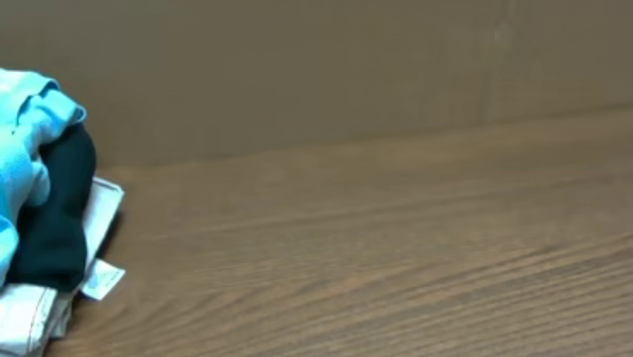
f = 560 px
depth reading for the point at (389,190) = 53.2 centimeters
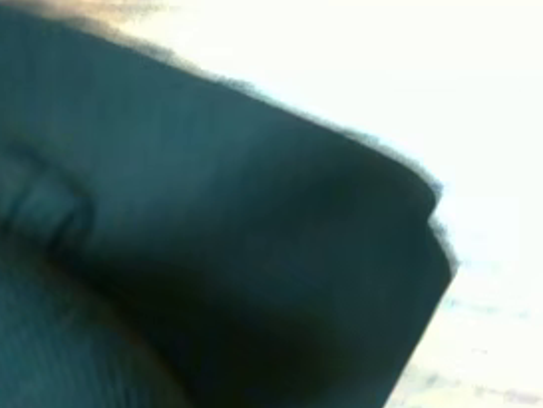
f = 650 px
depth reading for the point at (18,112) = 15.7 centimeters
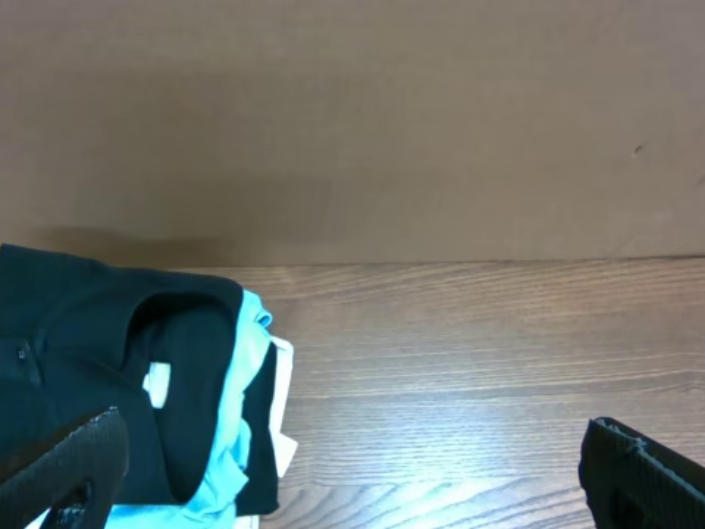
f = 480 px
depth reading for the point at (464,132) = 38.2 centimeters
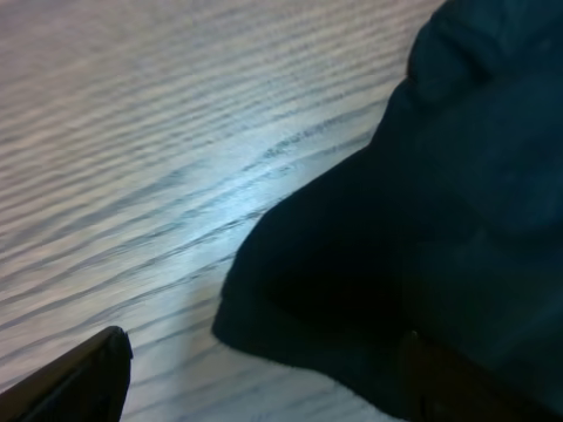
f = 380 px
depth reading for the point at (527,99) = 13.2 centimeters
